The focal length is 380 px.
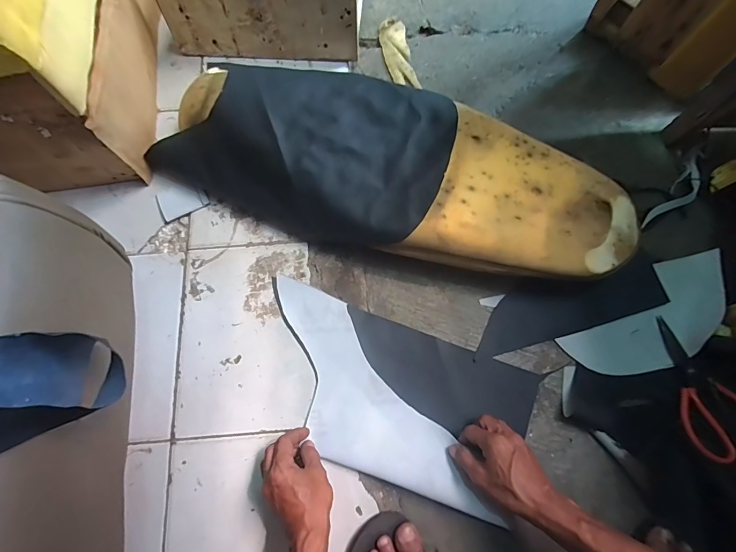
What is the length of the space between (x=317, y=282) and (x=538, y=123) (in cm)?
50.9

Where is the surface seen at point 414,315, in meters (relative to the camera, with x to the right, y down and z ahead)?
(0.074, 0.064, 0.606)

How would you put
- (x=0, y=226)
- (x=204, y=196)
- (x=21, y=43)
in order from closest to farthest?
(x=0, y=226), (x=21, y=43), (x=204, y=196)

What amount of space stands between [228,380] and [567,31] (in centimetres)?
90.3

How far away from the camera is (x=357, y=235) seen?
0.578 meters

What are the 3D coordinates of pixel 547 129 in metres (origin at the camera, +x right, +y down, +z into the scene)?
(0.333, -0.272, 0.701)

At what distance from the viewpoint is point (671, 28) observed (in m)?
0.636

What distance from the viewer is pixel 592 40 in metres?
0.725

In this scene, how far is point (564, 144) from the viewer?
0.692 metres

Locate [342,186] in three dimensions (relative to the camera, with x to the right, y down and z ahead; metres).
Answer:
(-0.038, -0.133, 0.560)

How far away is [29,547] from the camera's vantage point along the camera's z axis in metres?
0.323

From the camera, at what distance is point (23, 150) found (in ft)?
1.819

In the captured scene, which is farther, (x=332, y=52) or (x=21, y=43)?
(x=332, y=52)

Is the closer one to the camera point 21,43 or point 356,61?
point 21,43

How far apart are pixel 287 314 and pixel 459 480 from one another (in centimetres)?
34.1

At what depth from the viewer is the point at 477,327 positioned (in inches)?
23.55

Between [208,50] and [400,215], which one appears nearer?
[400,215]

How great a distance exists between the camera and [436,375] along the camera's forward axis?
57.6cm

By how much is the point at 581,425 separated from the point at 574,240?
0.266 m

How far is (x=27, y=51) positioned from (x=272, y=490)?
594mm

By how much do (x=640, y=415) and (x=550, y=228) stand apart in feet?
0.993

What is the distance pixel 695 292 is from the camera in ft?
1.865

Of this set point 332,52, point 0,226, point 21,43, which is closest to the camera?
point 0,226
